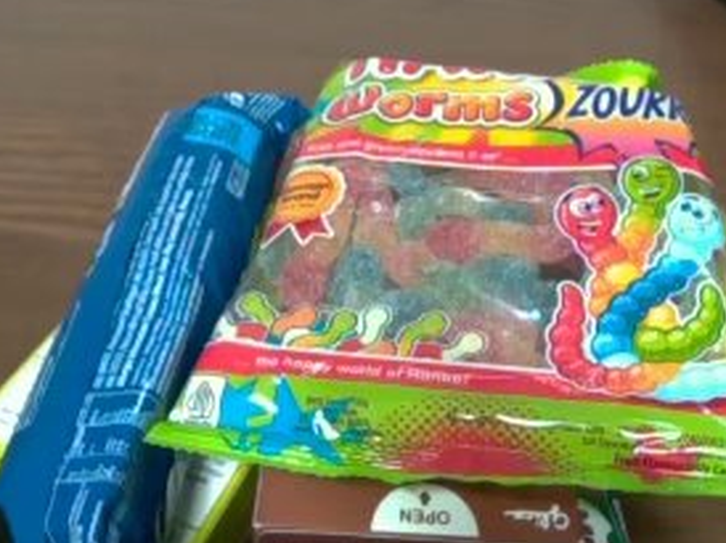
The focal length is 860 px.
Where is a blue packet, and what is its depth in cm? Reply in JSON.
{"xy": [78, 486], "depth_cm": 18.2}
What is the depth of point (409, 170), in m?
0.248
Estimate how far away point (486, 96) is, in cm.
26.6
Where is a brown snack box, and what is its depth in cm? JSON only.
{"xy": [337, 525], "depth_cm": 19.1}
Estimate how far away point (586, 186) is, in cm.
23.7
